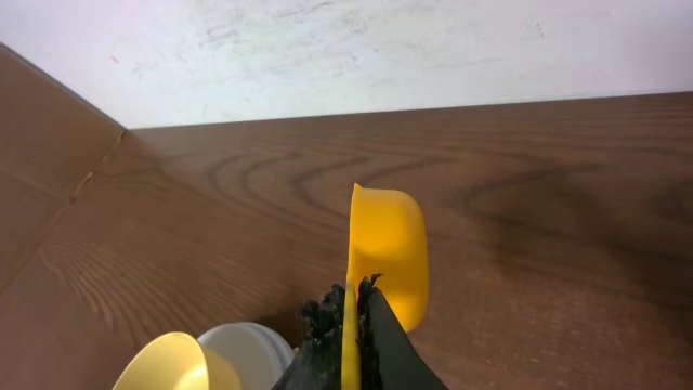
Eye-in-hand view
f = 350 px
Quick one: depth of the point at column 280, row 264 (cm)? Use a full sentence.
The camera is separated from the point at column 280, row 264 by 36.5 cm.
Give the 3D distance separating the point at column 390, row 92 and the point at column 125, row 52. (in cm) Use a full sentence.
distance from the point at column 390, row 92 to the point at column 125, row 52 is roughly 43.9 cm
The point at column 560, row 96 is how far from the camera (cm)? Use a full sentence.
The point at column 560, row 96 sits 29.5 cm from the camera.
